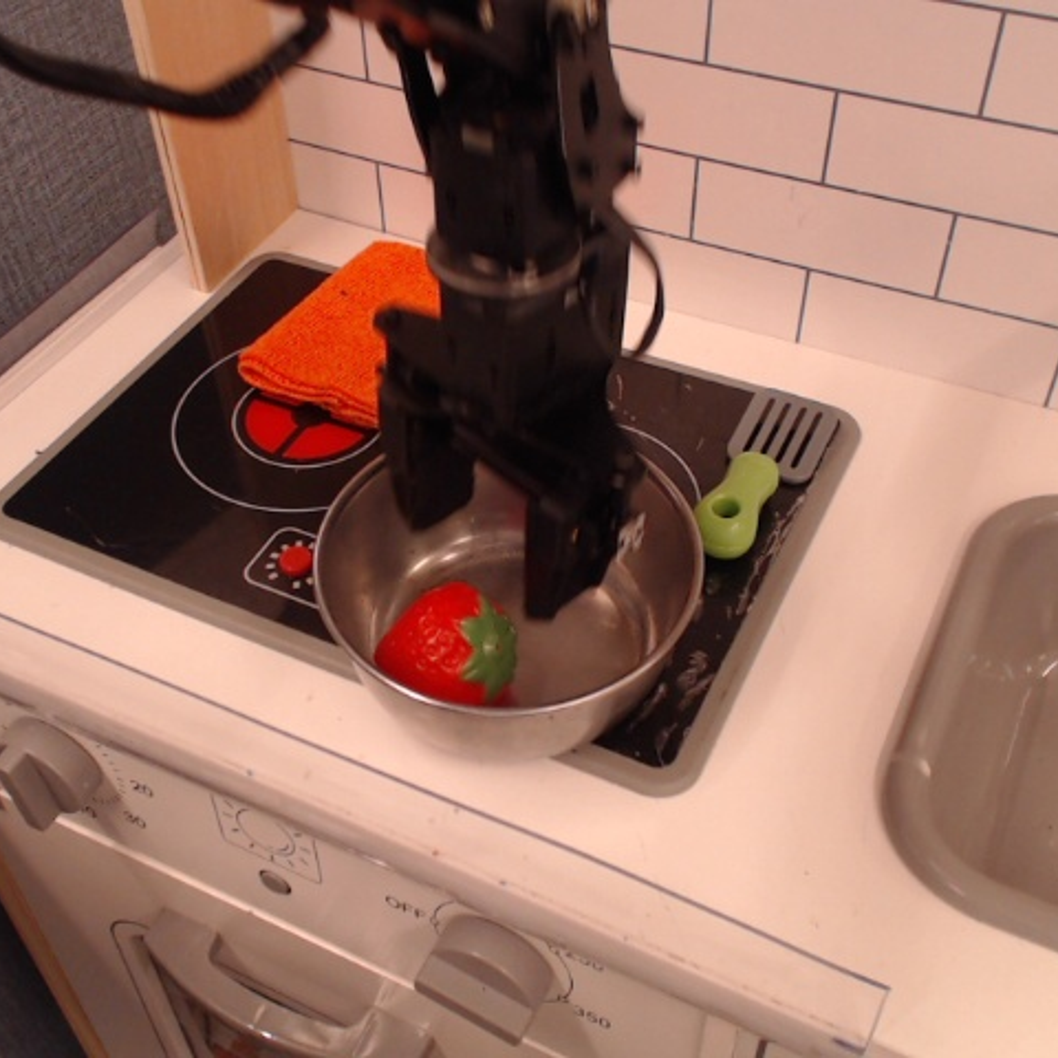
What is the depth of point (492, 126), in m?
0.31
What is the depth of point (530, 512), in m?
0.36
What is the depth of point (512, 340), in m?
0.34
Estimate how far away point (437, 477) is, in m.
0.42
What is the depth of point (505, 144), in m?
0.31
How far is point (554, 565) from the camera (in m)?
0.37
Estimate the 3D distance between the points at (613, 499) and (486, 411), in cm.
4.3
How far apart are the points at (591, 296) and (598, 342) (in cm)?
1.7
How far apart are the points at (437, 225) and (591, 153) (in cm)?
4.3
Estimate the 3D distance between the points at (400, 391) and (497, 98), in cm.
9.8
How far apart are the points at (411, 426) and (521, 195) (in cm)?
9.9
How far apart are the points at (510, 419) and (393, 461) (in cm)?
6.3
